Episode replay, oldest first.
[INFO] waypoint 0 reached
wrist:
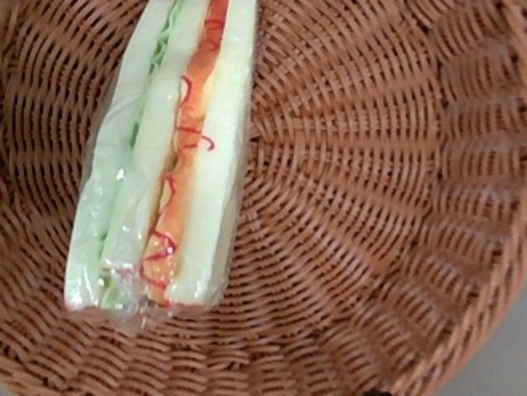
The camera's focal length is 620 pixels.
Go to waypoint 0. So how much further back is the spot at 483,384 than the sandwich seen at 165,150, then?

Approximately 0.111 metres

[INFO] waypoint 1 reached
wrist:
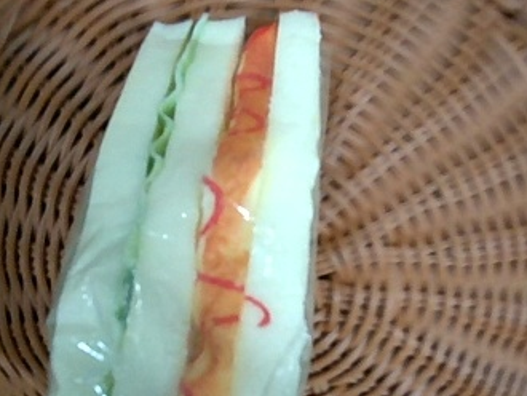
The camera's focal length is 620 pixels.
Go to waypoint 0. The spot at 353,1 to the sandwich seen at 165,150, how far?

Approximately 0.124 metres

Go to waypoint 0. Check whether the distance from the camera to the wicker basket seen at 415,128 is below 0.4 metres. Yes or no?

Yes

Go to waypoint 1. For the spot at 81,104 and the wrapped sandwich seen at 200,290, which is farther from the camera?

The spot at 81,104

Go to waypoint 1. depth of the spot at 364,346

Approximately 0.201 metres

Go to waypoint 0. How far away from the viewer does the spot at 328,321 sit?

Approximately 0.315 metres

